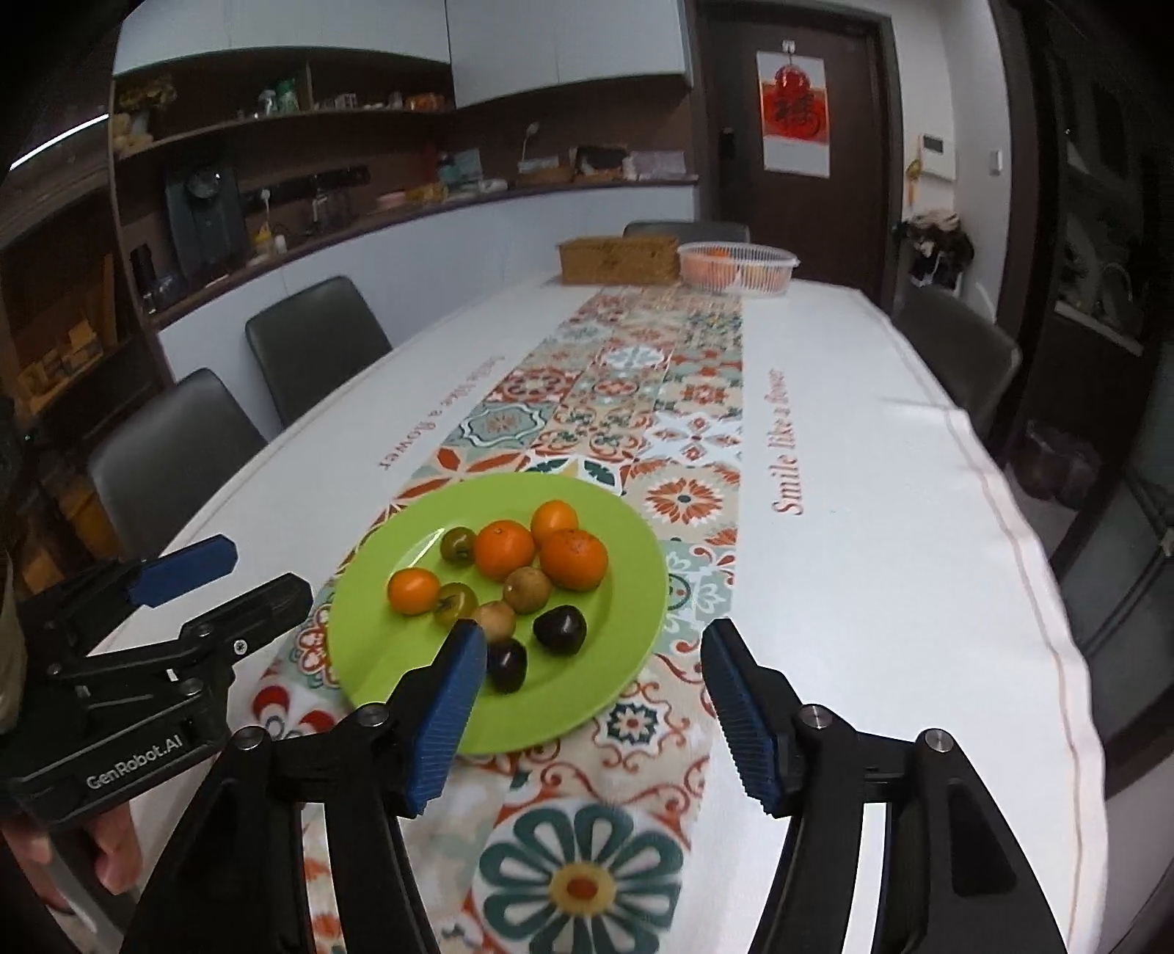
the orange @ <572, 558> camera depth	10.1 inches
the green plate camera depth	9.7 inches
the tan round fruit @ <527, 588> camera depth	10.0 inches
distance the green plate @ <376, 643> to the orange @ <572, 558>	5.3 inches
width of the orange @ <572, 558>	1.6 inches
